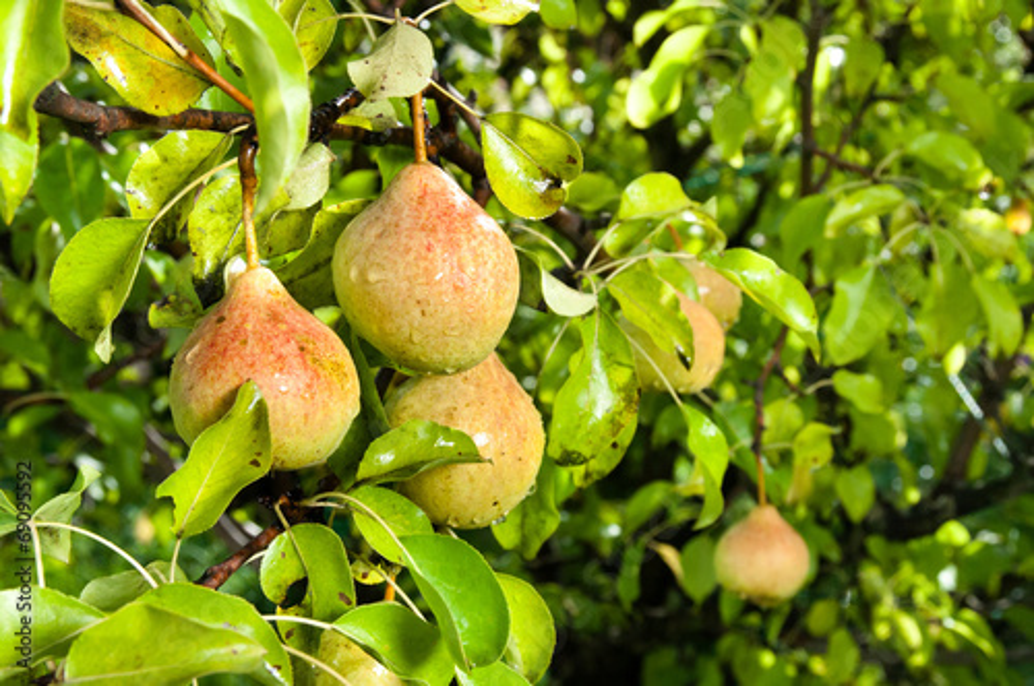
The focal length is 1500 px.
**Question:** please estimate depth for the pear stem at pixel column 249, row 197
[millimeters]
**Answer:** 516

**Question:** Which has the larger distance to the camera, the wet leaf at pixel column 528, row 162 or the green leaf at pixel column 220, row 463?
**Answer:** wet leaf

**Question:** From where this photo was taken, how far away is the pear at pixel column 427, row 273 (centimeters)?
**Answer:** 51.5

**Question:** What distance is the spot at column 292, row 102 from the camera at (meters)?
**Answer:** 0.416

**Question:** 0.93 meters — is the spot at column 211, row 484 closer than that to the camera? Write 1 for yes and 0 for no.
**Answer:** 1

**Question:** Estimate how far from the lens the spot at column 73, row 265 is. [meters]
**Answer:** 0.535

